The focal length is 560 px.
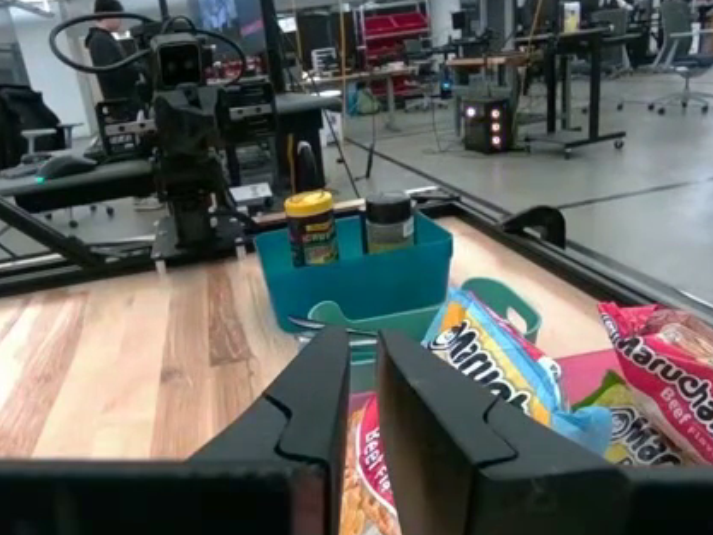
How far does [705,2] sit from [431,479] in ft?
22.30

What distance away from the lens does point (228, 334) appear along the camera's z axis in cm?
53.3

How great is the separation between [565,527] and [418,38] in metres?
5.54

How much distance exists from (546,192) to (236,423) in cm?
398.4

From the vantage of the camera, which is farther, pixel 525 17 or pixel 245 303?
pixel 525 17

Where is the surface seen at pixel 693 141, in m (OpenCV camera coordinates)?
(2.680, -1.014, 4.632)

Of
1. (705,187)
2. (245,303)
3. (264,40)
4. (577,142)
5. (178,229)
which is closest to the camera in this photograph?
(245,303)

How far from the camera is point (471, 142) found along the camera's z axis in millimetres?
5181

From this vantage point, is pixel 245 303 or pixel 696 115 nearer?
pixel 245 303

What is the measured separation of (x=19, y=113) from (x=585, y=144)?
435.1 cm

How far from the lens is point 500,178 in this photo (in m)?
4.25

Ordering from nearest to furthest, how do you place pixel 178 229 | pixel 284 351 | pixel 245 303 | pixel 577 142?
pixel 284 351
pixel 245 303
pixel 178 229
pixel 577 142

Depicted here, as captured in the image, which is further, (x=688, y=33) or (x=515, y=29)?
(x=688, y=33)

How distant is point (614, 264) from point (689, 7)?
13.249ft

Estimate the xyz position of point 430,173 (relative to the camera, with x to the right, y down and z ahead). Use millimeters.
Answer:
(584, -762, 4558)

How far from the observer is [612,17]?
4.44 meters

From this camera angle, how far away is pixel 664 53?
5631 millimetres

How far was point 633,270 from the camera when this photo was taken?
8.589 feet

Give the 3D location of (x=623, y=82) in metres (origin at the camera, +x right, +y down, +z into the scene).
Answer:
(2.839, -1.979, 6.133)

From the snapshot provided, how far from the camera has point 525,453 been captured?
0.206 ft

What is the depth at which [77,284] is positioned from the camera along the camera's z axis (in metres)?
0.70

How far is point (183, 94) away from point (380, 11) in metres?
5.00

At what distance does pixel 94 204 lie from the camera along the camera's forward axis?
3.635 feet
